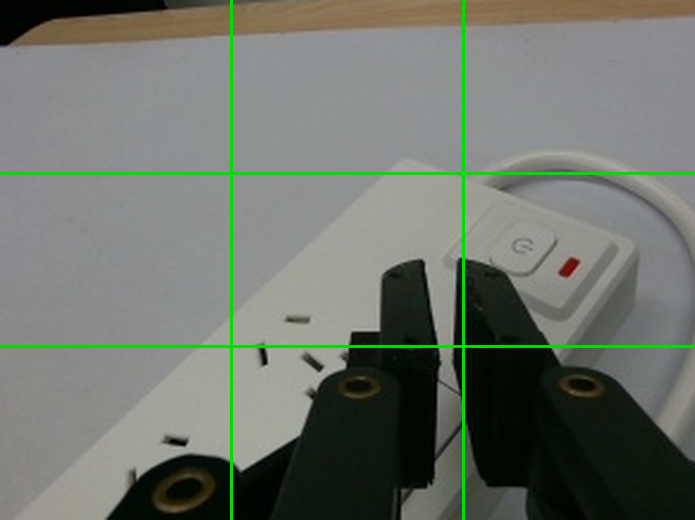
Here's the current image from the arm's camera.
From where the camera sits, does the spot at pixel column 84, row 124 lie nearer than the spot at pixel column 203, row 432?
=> no
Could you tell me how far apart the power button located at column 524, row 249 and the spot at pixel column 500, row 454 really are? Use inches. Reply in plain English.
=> Looks like 2.8 inches.
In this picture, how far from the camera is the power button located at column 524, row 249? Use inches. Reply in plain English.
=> 5.3 inches, roughly.
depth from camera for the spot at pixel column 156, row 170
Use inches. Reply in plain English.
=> Roughly 10.8 inches from the viewpoint.
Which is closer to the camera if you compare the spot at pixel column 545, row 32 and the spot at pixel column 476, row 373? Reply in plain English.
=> I'd say the spot at pixel column 476, row 373.
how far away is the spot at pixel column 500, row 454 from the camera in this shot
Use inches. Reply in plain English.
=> It's roughly 3.0 inches from the lens.
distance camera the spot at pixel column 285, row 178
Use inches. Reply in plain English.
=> That's 9.3 inches.
